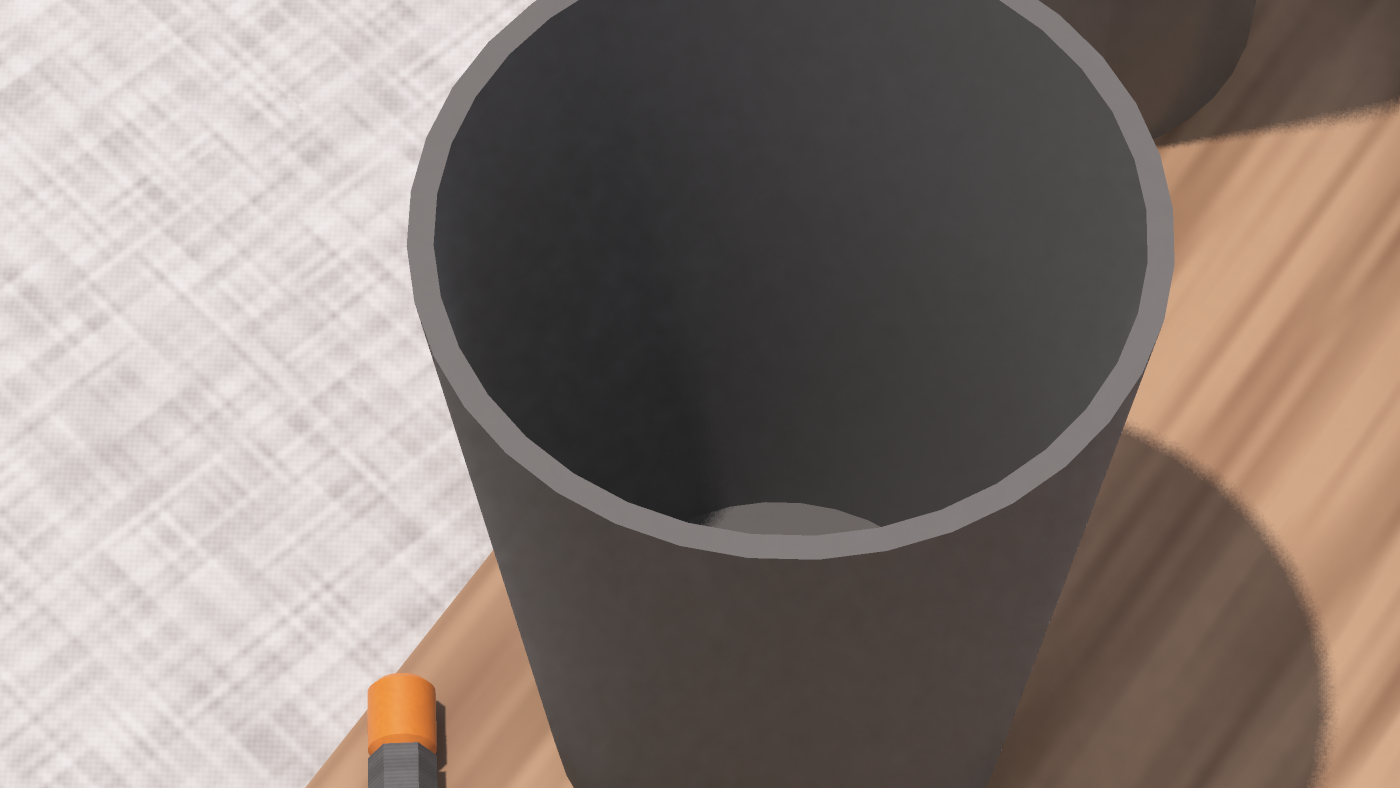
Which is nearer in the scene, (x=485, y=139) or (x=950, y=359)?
(x=485, y=139)

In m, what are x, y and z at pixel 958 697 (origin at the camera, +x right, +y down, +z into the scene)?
(0.031, 0.036, 0.567)

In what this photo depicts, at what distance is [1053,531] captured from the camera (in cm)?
54.0

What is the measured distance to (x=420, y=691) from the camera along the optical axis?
621 mm

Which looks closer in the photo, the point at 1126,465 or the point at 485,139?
the point at 485,139

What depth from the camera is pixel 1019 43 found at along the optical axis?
556 mm

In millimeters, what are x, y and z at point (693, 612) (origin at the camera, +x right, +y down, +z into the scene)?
(-1, 24, 532)

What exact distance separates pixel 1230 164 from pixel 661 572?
0.583 ft

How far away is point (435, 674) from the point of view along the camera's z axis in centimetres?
63.2

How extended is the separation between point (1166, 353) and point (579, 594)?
14.2 centimetres

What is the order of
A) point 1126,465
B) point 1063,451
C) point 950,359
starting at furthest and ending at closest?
point 1126,465
point 950,359
point 1063,451

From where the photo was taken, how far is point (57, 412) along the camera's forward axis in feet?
2.150

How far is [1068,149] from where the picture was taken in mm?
559

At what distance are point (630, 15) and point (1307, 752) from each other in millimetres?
141

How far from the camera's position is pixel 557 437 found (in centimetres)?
60.3

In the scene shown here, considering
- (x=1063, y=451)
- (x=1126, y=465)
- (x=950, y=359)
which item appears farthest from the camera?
(x=1126, y=465)

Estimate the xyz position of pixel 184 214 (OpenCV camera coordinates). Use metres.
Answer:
(-0.072, -0.025, 0.673)

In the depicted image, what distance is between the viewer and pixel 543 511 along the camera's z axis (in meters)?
0.528

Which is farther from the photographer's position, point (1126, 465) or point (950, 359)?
point (1126, 465)

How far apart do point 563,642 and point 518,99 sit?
0.210 feet

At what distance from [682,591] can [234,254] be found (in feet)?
0.527

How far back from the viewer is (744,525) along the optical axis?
63.9cm

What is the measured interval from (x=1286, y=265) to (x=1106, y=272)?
114 millimetres
